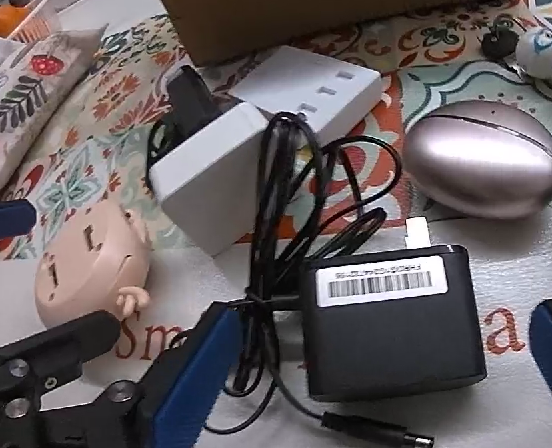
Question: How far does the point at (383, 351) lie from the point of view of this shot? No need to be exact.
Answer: Roughly 0.11 metres.

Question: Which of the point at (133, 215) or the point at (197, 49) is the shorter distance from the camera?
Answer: The point at (133, 215).

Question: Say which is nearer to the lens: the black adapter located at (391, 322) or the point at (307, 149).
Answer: The black adapter located at (391, 322).

